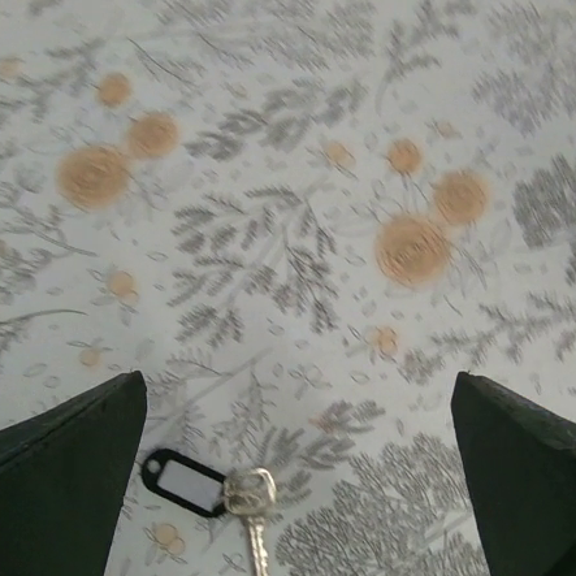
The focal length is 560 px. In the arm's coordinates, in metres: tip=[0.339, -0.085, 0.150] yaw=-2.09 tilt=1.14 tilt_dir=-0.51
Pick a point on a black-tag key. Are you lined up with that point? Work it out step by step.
Black-tag key: pixel (203, 483)
Where the gripper would land, going straight down: (303, 426)
Gap right in the picture ≈ -0.049 m
Gap up in the picture ≈ -0.028 m
Picture right, in the arm's axes = (cos(yaw), sin(yaw)) = (cos(-2.09), sin(-2.09)) = (-0.496, -0.868)
Picture up, in the arm's axes = (-sin(yaw), cos(yaw)) = (0.868, -0.496)
Move = gap right × picture right + gap up × picture up = -0.049 × (-0.496, -0.868) + (-0.028) × (0.868, -0.496) = (0.000, 0.056) m
Target = tip + move = (0.339, -0.085) + (0.000, 0.056) = (0.339, -0.029) m
Distance to move = √(0.000² + 0.056²) = 0.056 m
Lined up (within 0.02 m)? 0.056 ≥ 0.02, so no
